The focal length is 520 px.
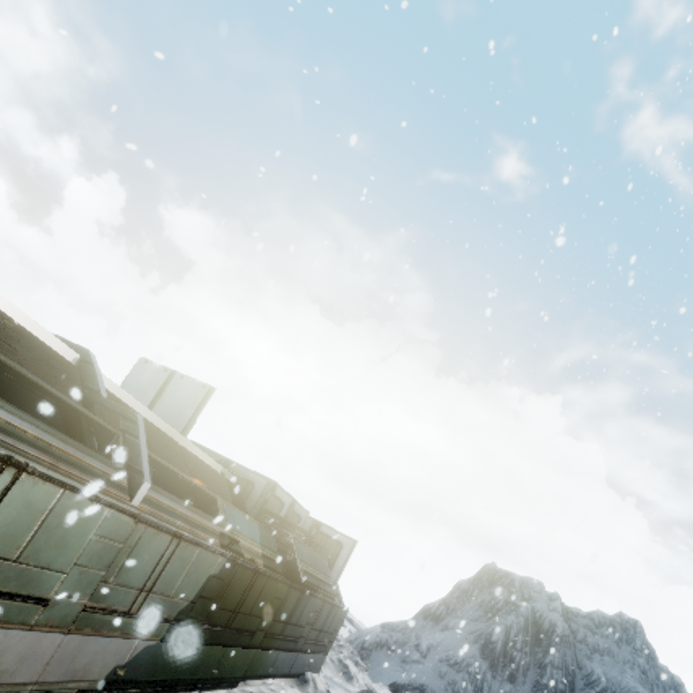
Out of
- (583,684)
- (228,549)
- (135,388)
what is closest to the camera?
(228,549)

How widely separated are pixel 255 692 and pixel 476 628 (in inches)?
997

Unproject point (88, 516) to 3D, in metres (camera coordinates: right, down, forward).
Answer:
(-3.44, 2.31, 6.61)

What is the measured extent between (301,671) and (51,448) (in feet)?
45.9

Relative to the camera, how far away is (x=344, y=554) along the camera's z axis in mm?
18184

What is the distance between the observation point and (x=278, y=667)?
1434cm

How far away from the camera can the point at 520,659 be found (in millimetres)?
29915

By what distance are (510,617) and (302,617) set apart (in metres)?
23.2

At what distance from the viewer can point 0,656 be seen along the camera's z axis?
19.4ft

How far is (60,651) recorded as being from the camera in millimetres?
6762

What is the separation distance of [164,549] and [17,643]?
2.44 m

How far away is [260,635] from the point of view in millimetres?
12547

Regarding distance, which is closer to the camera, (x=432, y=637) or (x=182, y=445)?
(x=182, y=445)

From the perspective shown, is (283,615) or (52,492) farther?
(283,615)

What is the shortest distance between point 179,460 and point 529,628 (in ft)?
97.5

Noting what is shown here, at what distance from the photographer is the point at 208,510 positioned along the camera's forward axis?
593 inches

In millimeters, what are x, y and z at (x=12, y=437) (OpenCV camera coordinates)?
(-3883, 1093, 5852)

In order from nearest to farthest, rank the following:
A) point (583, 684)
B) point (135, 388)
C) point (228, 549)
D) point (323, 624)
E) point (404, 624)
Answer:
1. point (228, 549)
2. point (323, 624)
3. point (135, 388)
4. point (583, 684)
5. point (404, 624)

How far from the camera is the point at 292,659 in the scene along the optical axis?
50.0 ft

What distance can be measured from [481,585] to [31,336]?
36881mm

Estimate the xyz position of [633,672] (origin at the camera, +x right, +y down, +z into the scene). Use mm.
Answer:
(18544, 21239, 31616)

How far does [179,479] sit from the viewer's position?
15285 mm

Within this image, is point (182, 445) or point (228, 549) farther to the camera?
point (182, 445)
